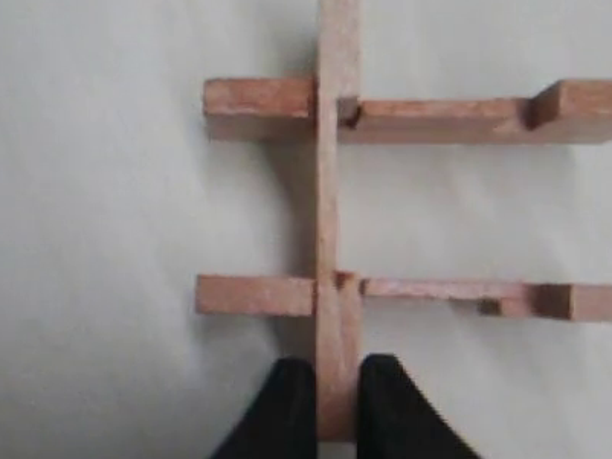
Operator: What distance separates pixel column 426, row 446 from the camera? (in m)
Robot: The camera is 0.087m from pixel column 426, row 446.
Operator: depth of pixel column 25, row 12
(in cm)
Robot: 13.5cm from the camera.
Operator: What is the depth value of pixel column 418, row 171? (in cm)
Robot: I'd estimate 14.8cm.
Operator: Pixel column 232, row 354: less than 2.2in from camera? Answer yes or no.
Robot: no
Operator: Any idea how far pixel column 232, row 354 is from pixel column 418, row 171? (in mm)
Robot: About 51mm.
